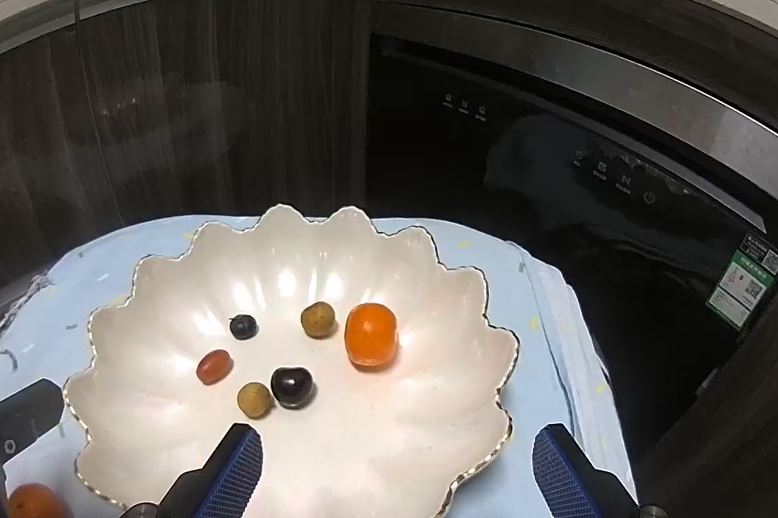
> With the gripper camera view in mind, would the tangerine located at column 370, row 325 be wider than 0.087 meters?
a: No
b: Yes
a
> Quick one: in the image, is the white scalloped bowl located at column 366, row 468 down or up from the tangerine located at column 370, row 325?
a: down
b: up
a
